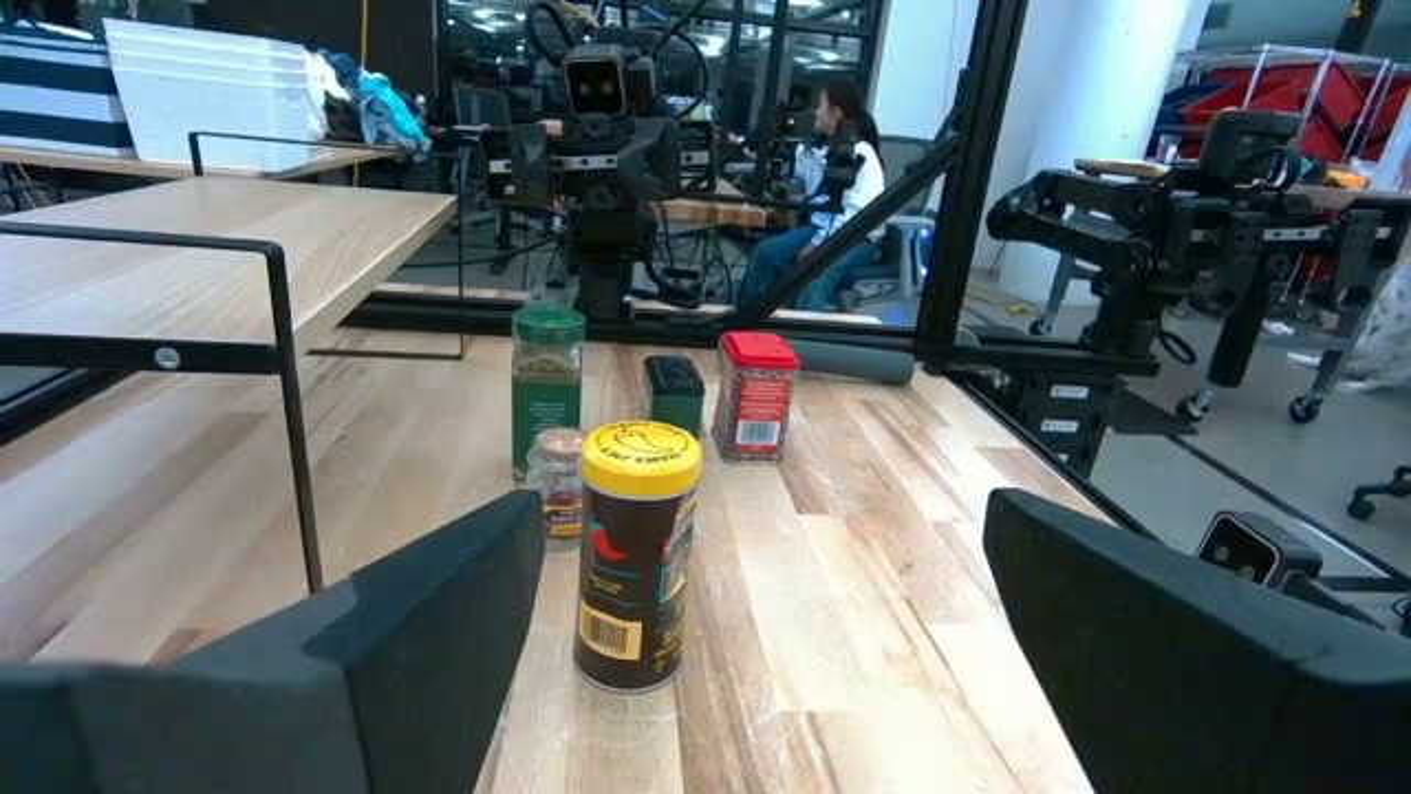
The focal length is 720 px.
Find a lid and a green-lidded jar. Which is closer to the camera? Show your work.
Lid: at (640, 453), depth ≈ 28.2 cm
Green-lidded jar: at (545, 371), depth ≈ 44.0 cm
Compare the depths: 28.2 < 44.0
Closer to the camera: lid
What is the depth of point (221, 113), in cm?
206.7
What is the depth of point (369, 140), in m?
3.495
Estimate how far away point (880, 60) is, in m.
3.938
